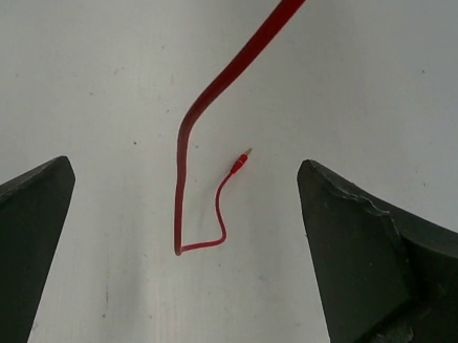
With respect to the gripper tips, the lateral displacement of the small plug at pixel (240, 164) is 0.042 m to the right.
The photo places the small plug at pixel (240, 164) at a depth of 0.383 m.
